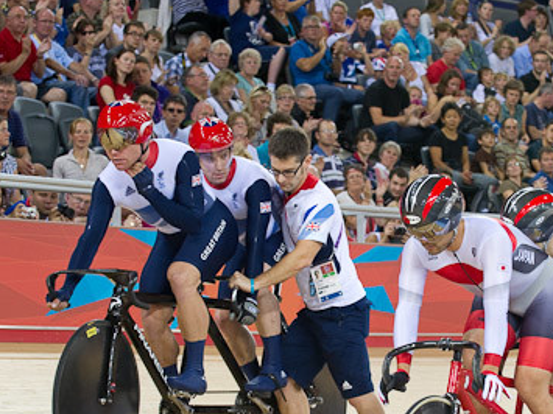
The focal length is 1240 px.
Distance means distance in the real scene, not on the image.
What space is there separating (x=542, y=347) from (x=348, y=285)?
4.12ft

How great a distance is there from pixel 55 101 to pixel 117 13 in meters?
1.92

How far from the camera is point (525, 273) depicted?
4830 millimetres

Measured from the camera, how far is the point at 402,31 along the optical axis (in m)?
14.8

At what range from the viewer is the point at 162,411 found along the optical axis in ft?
19.2

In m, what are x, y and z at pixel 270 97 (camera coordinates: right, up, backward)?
(-0.06, 1.00, -11.42)

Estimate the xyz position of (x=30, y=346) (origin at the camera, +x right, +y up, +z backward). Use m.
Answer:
(-1.84, -1.05, -9.35)

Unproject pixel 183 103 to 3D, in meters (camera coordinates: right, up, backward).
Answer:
(-0.79, 0.88, -10.59)

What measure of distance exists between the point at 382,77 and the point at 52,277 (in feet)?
27.5

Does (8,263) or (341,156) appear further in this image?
(341,156)

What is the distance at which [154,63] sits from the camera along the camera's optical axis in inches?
457

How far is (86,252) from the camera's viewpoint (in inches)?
225

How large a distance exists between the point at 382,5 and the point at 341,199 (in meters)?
5.03

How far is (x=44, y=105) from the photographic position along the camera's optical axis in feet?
34.6

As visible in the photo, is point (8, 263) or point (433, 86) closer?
point (8, 263)

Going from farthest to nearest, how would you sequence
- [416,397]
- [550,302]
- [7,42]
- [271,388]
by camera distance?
[7,42]
[416,397]
[271,388]
[550,302]

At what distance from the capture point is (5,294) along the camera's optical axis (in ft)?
30.7

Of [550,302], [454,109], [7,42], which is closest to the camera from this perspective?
[550,302]

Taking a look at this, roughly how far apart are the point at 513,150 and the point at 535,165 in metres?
0.45

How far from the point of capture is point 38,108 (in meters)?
10.4

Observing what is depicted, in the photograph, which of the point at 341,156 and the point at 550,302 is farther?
the point at 341,156

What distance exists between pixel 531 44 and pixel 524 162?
142 inches

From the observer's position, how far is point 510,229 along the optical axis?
490cm
